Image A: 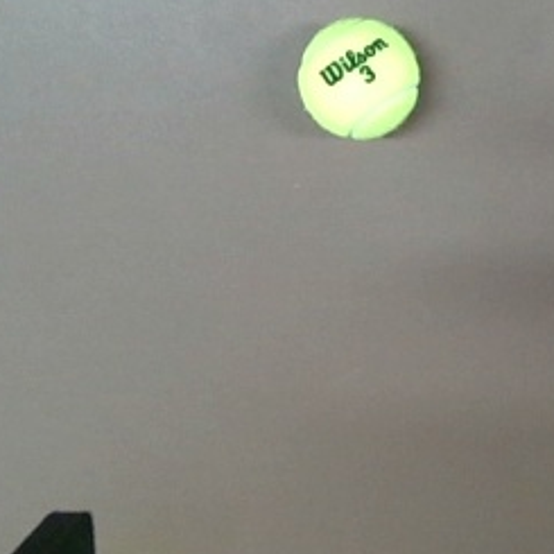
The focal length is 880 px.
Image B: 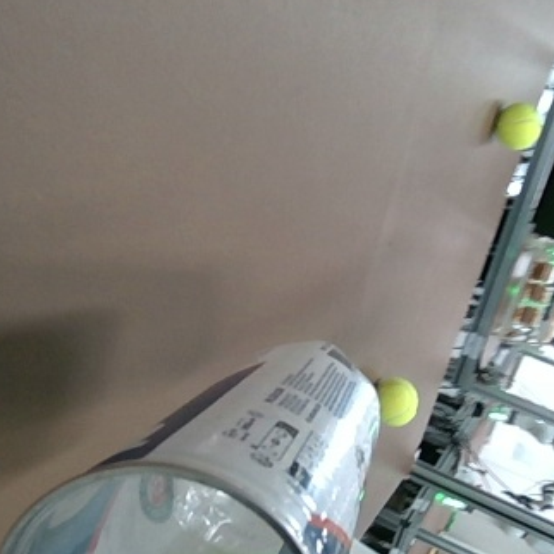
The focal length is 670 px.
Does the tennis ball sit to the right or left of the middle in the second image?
right
